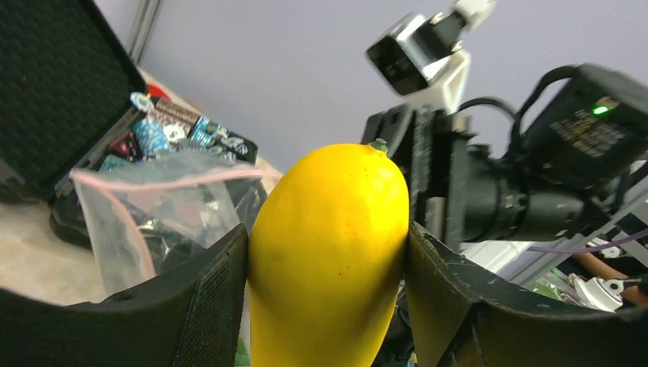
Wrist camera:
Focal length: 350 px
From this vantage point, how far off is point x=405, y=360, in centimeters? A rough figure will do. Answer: Roughly 53 cm from the viewpoint.
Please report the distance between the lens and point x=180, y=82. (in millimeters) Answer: About 840 mm from the camera.
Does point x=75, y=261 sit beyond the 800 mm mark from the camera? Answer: no
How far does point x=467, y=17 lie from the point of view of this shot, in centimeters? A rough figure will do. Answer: It's roughly 20 cm from the lens.
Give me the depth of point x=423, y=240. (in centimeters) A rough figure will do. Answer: 12 cm or so.
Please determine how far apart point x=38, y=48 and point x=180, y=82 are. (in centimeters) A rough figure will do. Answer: They're about 41 cm apart.
